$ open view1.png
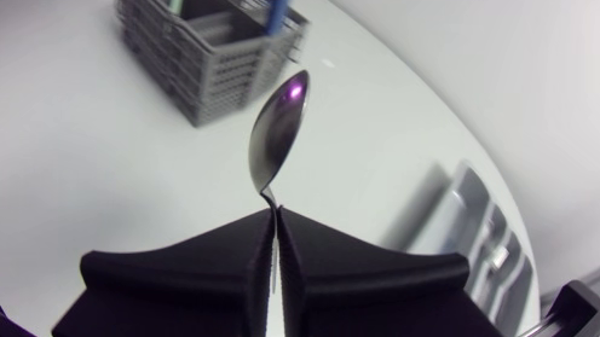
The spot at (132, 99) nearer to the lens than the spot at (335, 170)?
yes
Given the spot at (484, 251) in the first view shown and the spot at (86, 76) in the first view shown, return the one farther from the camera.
spot at (484, 251) in the first view shown
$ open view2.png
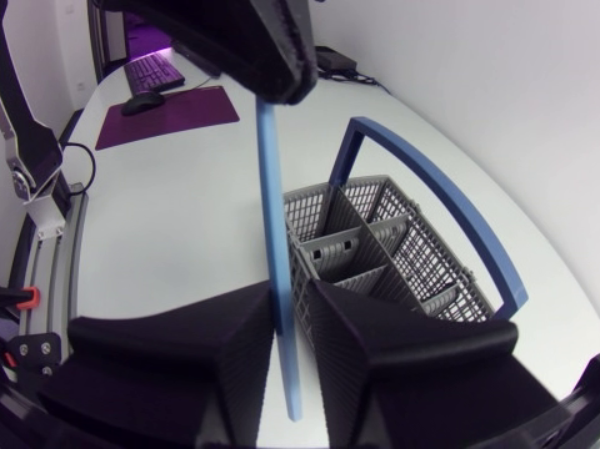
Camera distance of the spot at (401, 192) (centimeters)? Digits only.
31.7
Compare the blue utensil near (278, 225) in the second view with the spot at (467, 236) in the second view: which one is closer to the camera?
blue utensil near (278, 225) in the second view
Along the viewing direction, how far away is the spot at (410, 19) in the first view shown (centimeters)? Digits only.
57.3
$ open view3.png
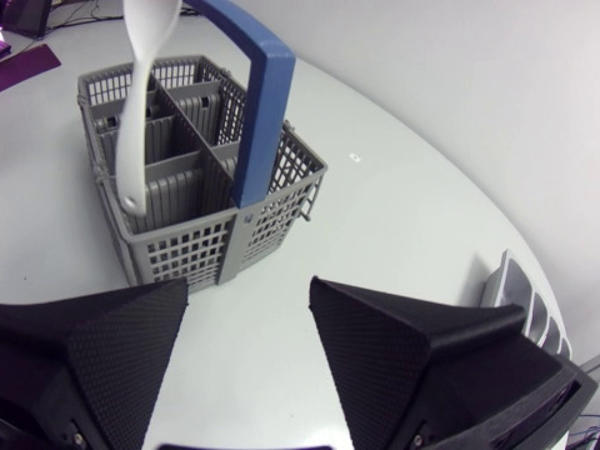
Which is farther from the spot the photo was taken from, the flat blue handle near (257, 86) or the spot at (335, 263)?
spot at (335, 263)
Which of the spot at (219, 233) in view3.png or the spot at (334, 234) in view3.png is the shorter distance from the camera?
spot at (219, 233) in view3.png
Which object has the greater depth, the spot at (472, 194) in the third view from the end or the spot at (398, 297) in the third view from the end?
spot at (472, 194) in the third view from the end
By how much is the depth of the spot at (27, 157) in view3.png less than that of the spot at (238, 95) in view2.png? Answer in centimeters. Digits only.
48.1
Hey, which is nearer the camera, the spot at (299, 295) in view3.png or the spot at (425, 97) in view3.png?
spot at (299, 295) in view3.png
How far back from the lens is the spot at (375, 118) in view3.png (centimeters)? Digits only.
57.6
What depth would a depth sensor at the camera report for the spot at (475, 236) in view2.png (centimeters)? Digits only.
14.9
